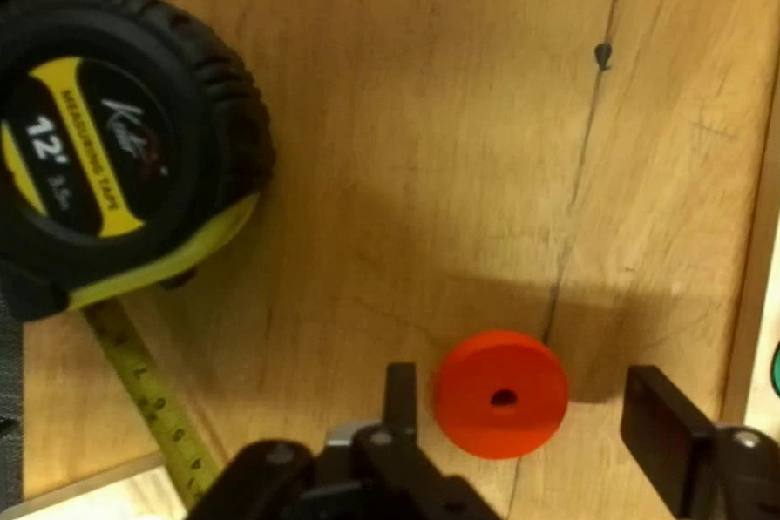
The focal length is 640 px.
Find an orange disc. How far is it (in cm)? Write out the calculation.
Pixel: (499, 399)
Edge pixels: (434, 395), (567, 395)
Size in pixels = 567 - 434 = 133 px
Actual size ~ 3.5 cm
Depth = focal length * actual size / size in pixels = 640 * 3.5 / 133 = 16.8 cm
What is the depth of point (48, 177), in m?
0.13
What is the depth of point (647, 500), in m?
0.19
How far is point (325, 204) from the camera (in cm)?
16.6
